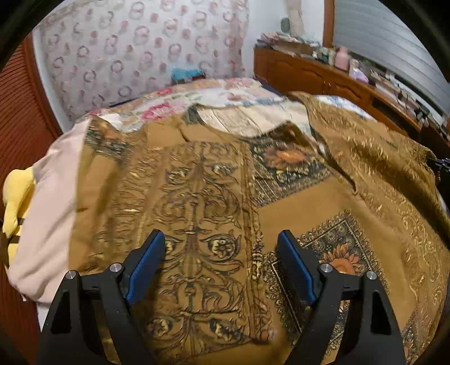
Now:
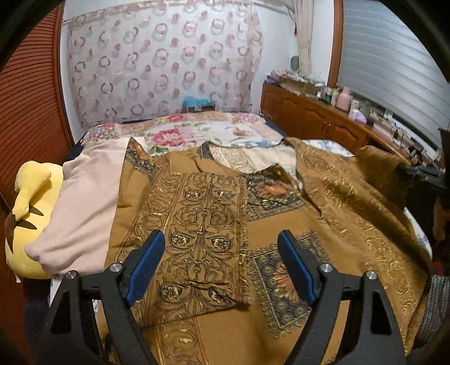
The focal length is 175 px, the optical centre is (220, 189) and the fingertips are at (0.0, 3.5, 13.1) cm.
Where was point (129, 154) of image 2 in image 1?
[88, 136]
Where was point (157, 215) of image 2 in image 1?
[130, 213]
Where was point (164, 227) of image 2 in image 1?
[140, 230]
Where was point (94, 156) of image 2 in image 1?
[60, 148]
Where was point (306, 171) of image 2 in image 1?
[324, 130]
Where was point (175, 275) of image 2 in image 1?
[159, 303]
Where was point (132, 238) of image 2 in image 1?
[92, 258]
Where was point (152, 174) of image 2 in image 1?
[123, 156]
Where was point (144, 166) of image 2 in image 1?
[111, 147]
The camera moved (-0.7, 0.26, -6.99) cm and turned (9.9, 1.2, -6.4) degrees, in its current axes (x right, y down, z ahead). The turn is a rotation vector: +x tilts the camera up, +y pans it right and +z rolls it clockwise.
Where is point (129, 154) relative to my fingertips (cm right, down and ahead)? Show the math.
In image 1: (88, 136)
Lens distortion: too large to triangulate
Depth by eye ≈ 21.0 cm
Right of the camera ≈ -12.3 cm
Down from the camera ≈ -4.7 cm
Offset = (right, down, depth) − fingertips = (-12.3, -4.7, 21.0) − (0.0, 3.5, 13.1) = (-12.3, -8.2, 7.9) cm
Is that point where the fingertips would close? no
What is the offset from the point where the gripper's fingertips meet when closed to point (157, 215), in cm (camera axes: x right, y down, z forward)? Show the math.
In image 1: (130, 213)
Lens distortion: too large to triangulate
Depth by eye ≈ 19.3 cm
Right of the camera ≈ -7.4 cm
Down from the camera ≈ 3.0 cm
Offset = (right, down, depth) − fingertips = (-7.4, 3.0, 19.3) − (0.0, 3.5, 13.1) = (-7.4, -0.5, 6.2) cm
Is that point where the fingertips would close? no
